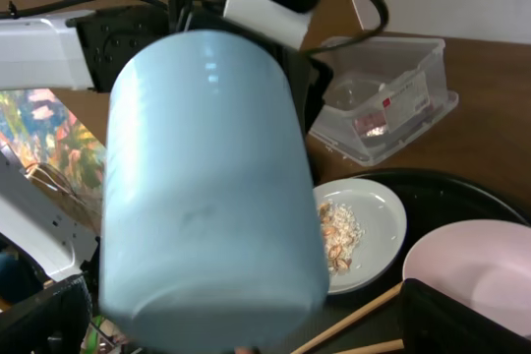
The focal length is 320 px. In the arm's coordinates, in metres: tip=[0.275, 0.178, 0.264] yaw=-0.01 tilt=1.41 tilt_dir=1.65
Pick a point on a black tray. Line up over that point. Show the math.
Black tray: pixel (443, 200)
Spot straight below the gripper: (238, 294)
Error right in the picture: about 0.138 m
Error up in the picture: about 0.252 m
Picture right, in the arm's axes = (cos(yaw), sin(yaw)) = (cos(-0.01), sin(-0.01)) = (1.000, -0.010)
Picture up, in the arm's axes = (-sin(yaw), cos(yaw)) = (0.010, 1.000)
Move = error right * picture right + error up * picture up = 0.138 * (1.000, -0.010) + 0.252 * (0.010, 1.000) = (0.141, 0.251) m
New position = tip + move = (0.275, 0.178) + (0.141, 0.251) = (0.416, 0.429) m
Distance to move = sqrt(0.141^2 + 0.251^2) = 0.288 m
Lined up before moving (within 0.02 m)? 0.288 >= 0.02, so no
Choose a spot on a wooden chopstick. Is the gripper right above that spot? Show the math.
Wooden chopstick: pixel (363, 311)
Spot straight below the gripper: (238, 294)
Error right in the picture: about 0.001 m
Error up in the picture: about 0.144 m (measured parallel to the ground, though from here the point appears below the landing spot)
Picture right, in the arm's axes = (cos(yaw), sin(yaw)) = (cos(-0.01), sin(-0.01)) = (1.000, -0.010)
Picture up, in the arm's axes = (-sin(yaw), cos(yaw)) = (0.010, 1.000)
Move = error right * picture right + error up * picture up = 0.001 * (1.000, -0.010) + 0.144 * (0.010, 1.000) = (0.002, 0.144) m
New position = tip + move = (0.275, 0.178) + (0.002, 0.144) = (0.277, 0.322) m
Distance to move = sqrt(0.002^2 + 0.144^2) = 0.144 m
Lined up (within 0.02 m)? 0.144 >= 0.02, so no
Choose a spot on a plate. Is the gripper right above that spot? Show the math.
Plate: pixel (363, 195)
Spot straight below the gripper: (238, 294)
Error right in the picture: about 0.055 m
Error up in the picture: about 0.313 m
Picture right, in the arm's axes = (cos(yaw), sin(yaw)) = (cos(-0.01), sin(-0.01)) = (1.000, -0.010)
Picture up, in the arm's axes = (-sin(yaw), cos(yaw)) = (0.010, 1.000)
Move = error right * picture right + error up * picture up = 0.055 * (1.000, -0.010) + 0.313 * (0.010, 1.000) = (0.058, 0.312) m
New position = tip + move = (0.275, 0.178) + (0.058, 0.312) = (0.333, 0.490) m
Distance to move = sqrt(0.058^2 + 0.312^2) = 0.317 m
Lined up (within 0.02 m)? 0.317 >= 0.02, so no
